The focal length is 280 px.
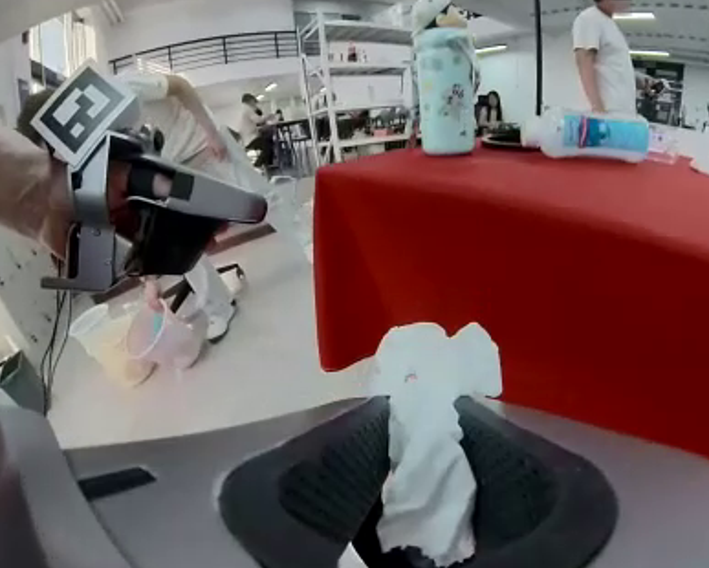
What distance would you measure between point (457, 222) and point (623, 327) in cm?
14.3

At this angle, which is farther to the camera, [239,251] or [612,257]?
[239,251]

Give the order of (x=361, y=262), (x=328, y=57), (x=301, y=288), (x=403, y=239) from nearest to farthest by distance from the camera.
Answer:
(x=403, y=239) < (x=361, y=262) < (x=301, y=288) < (x=328, y=57)

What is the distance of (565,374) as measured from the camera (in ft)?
0.55

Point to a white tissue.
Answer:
(431, 440)

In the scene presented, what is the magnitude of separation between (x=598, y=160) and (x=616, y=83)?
1570mm

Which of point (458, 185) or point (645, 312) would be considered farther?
point (458, 185)

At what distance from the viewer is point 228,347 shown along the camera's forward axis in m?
1.34

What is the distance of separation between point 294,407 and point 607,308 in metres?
1.03

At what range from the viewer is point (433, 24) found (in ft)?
0.81

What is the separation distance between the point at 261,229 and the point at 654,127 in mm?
2700

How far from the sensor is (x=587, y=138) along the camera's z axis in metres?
0.23

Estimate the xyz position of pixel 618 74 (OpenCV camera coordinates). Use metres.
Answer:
(1.394, -1.185, 0.824)

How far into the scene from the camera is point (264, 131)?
4.10m

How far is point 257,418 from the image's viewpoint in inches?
38.27

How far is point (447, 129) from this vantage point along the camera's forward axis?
1.018 feet

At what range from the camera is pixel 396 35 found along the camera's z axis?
242.1 cm

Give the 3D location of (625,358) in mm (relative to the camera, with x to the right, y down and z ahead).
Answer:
(168, 53, 120)
